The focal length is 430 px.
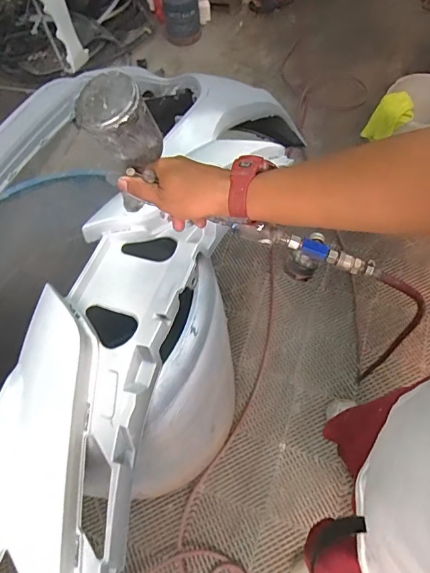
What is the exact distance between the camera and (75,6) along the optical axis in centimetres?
229.7

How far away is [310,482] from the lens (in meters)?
1.329

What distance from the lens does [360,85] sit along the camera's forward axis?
7.246 feet

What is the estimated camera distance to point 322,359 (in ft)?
4.959

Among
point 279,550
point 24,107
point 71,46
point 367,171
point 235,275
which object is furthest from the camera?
point 71,46

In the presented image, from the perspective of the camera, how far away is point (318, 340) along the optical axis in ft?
5.055

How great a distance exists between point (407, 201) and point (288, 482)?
3.870 feet

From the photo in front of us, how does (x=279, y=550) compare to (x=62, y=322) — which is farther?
(x=279, y=550)

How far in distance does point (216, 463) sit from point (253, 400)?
0.231 m

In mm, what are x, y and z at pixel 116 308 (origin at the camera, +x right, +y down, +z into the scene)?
(-156, 35, 683)

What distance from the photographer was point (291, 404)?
144.4 centimetres

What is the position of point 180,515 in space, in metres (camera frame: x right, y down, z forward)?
(-0.102, 0.684, 1.304)

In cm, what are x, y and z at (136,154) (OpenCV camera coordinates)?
(-9.9, -16.6, 53.6)

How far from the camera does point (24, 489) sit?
0.576m

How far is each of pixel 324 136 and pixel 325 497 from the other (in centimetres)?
145.2

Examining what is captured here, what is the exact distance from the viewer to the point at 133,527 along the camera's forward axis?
51.10 inches

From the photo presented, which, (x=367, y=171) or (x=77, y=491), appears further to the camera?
(x=77, y=491)

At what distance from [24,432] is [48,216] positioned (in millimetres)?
566

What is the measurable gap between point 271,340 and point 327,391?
260 millimetres

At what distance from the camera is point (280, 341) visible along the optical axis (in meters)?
1.555

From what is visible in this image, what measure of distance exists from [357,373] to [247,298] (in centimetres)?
46.9

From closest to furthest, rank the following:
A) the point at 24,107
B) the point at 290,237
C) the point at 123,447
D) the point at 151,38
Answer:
1. the point at 290,237
2. the point at 123,447
3. the point at 24,107
4. the point at 151,38

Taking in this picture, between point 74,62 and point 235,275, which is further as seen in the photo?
point 74,62
